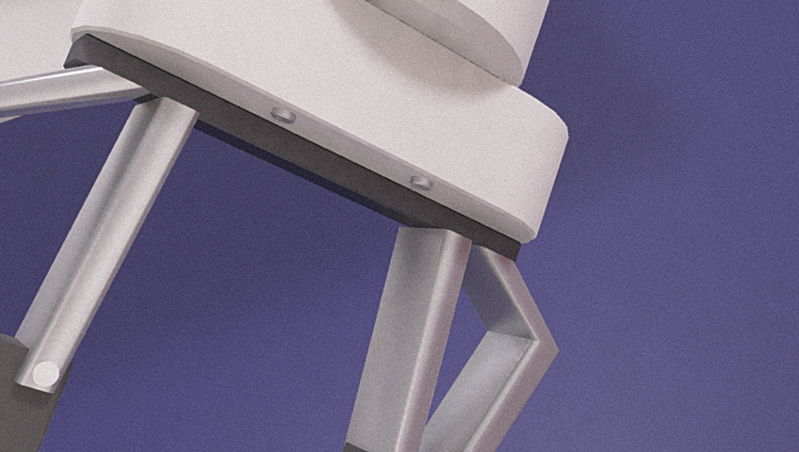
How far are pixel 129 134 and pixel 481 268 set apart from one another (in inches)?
3.37

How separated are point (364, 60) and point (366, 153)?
0.77 inches

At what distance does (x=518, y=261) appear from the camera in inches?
54.77

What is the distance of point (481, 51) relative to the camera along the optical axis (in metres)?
0.194

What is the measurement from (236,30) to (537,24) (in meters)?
0.068

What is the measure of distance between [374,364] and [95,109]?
1.399 m

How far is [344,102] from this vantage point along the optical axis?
7.30 inches

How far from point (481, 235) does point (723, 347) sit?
1.198m

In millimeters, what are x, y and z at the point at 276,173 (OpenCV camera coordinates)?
(-189, -80, 1462)

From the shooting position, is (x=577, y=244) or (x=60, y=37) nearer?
(x=60, y=37)

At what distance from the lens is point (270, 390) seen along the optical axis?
4.268 feet

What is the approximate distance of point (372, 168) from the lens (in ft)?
0.677

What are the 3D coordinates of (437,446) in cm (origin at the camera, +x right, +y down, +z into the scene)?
(0.9, 5.2, 22.5)

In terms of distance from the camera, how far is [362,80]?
18.7 centimetres

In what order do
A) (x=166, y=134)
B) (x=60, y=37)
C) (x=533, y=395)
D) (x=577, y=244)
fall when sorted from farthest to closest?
(x=577, y=244) → (x=533, y=395) → (x=60, y=37) → (x=166, y=134)

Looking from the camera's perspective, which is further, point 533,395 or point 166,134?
point 533,395

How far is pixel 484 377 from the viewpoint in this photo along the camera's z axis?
23.0 centimetres

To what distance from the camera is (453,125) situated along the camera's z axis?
19.8cm

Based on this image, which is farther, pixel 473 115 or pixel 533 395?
pixel 533 395

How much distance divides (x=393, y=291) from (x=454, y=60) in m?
0.058

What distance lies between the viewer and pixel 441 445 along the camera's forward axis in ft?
0.735

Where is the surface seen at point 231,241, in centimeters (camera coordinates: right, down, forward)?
(-24.9, 2.3, 140.8)

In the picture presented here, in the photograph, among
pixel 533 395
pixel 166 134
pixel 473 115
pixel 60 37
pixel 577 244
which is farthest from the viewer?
pixel 577 244
